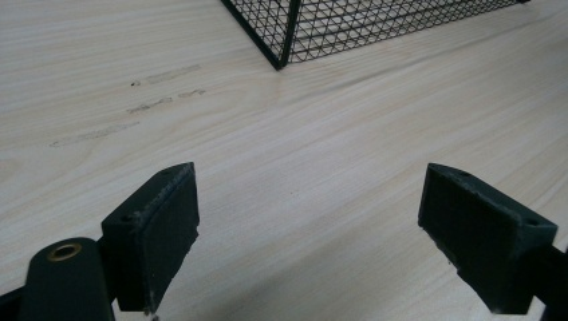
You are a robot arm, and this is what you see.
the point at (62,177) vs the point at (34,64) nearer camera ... point at (62,177)
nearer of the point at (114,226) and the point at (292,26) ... point at (114,226)
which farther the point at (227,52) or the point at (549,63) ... point at (549,63)
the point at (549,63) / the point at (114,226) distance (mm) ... 401
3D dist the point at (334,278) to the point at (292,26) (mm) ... 164
